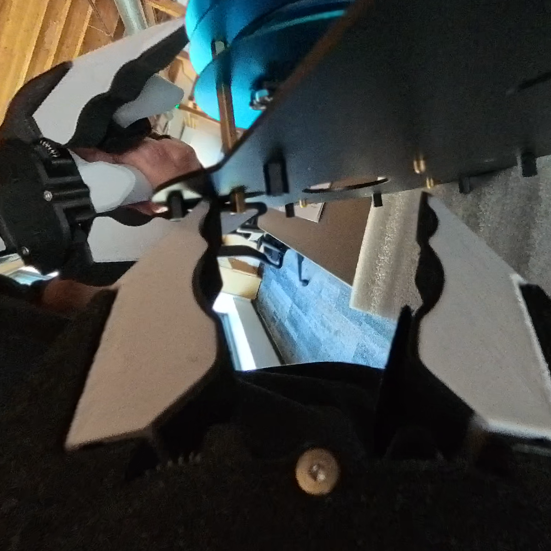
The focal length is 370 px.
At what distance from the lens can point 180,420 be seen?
70mm

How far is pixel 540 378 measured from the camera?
65mm

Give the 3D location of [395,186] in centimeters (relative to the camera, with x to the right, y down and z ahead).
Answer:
(6.3, -4.7, 18.2)

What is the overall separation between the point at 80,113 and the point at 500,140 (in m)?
0.182

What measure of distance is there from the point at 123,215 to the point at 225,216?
0.065m

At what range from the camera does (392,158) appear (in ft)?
0.345

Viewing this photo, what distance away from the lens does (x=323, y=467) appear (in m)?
0.056

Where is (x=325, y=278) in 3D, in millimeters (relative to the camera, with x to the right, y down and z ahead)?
(438, 7, 3148)

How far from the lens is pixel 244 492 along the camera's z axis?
0.177 ft

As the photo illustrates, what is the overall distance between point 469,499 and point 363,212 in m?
0.276

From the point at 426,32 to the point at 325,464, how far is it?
6.0cm

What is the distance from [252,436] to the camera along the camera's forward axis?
0.252 meters

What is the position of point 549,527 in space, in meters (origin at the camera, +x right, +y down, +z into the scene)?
(0.034, 0.031, 0.046)

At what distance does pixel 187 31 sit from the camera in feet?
0.461

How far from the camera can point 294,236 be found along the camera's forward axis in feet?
1.606

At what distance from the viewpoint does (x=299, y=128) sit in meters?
0.073

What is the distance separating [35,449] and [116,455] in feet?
0.042
